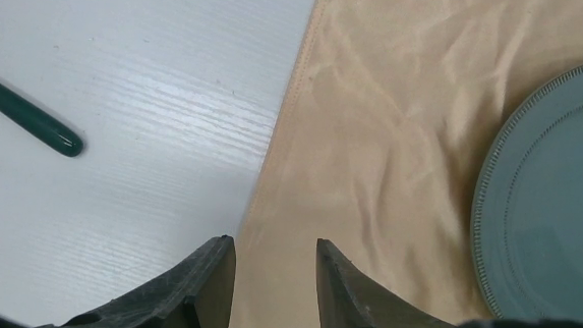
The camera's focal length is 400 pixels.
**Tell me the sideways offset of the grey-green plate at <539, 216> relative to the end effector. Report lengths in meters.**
right 0.184

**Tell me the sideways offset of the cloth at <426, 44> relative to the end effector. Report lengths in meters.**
right 0.097

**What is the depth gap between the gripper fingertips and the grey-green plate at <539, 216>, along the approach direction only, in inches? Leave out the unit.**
3.5

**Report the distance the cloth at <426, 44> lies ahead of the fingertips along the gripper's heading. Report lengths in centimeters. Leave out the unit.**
16.7

